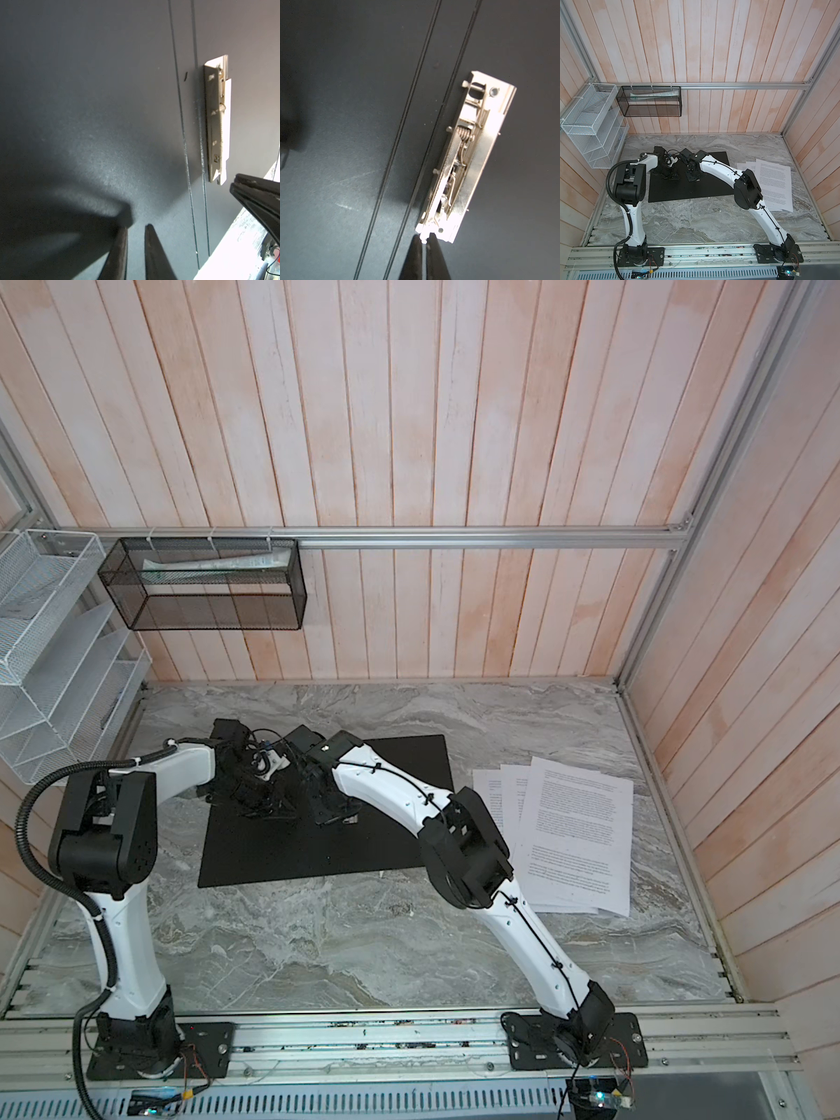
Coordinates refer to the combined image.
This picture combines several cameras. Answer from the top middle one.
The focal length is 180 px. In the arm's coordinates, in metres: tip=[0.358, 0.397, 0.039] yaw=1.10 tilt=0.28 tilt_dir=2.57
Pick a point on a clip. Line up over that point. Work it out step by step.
Clip: pixel (471, 157)
Going straight down, the gripper lands at: (420, 220)
Offset right in the image ≈ 0.031 m
Offset up in the image ≈ 0.039 m
Image right, in the arm's axes = (cos(yaw), sin(yaw)) = (cos(1.10), sin(1.10)) = (0.454, 0.891)
Image up, in the arm's axes = (-sin(yaw), cos(yaw)) = (-0.891, 0.454)
Move = offset right × image right + offset up × image up = 0.031 × (0.454, 0.891) + 0.039 × (-0.891, 0.454) = (-0.021, 0.045) m
New position = tip + move = (0.358, 0.397) + (-0.021, 0.045) = (0.337, 0.442) m
Length of the move = √((-0.021)² + 0.045²) = 0.050 m
Lined up before moving (within 0.02 m)? 0.050 ≥ 0.02, so no
